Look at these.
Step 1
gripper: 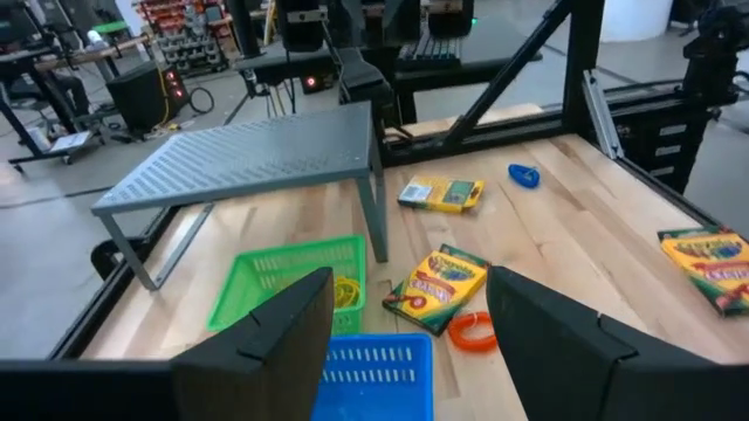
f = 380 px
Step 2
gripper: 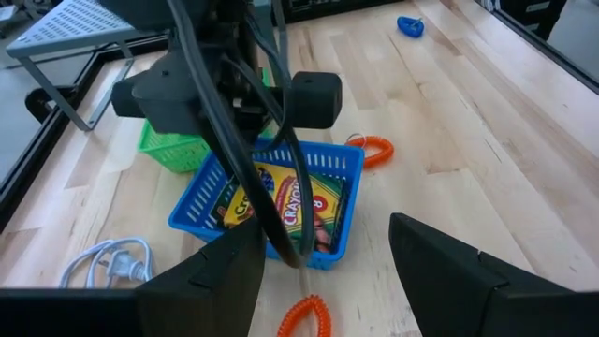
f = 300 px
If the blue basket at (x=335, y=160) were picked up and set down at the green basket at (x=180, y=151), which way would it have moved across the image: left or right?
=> left
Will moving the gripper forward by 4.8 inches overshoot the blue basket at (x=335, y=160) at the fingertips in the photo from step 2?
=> nope
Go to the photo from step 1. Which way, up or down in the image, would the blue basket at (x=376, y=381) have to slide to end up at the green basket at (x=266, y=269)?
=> up
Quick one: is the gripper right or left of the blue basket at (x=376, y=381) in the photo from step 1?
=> right
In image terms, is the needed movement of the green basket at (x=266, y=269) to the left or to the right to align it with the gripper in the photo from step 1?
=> right
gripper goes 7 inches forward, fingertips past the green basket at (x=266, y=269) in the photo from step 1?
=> nope
